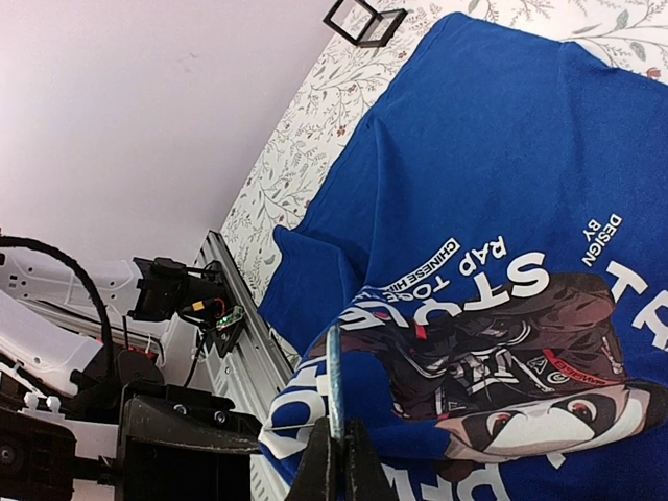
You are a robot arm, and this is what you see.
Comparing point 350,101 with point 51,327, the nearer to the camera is point 51,327.
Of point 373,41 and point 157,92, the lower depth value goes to point 373,41.
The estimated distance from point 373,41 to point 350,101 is 10.8cm.
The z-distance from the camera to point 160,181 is 62.5cm.
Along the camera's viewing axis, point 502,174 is 23.7cm out.
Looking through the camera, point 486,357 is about 19.2cm away.
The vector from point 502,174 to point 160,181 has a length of 60.8cm.
